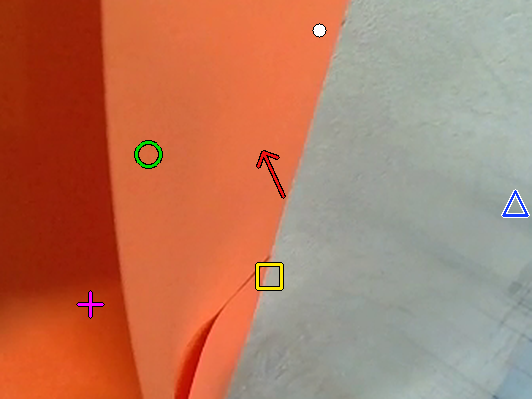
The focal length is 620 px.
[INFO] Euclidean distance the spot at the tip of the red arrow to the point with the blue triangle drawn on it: 224 millimeters
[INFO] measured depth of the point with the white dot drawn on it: 127 millimeters
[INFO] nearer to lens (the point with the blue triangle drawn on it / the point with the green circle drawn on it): the point with the green circle drawn on it
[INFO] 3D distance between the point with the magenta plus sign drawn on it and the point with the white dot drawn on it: 70 millimeters
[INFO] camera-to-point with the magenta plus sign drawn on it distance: 100 millimeters
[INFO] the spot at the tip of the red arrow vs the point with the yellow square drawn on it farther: the point with the yellow square drawn on it
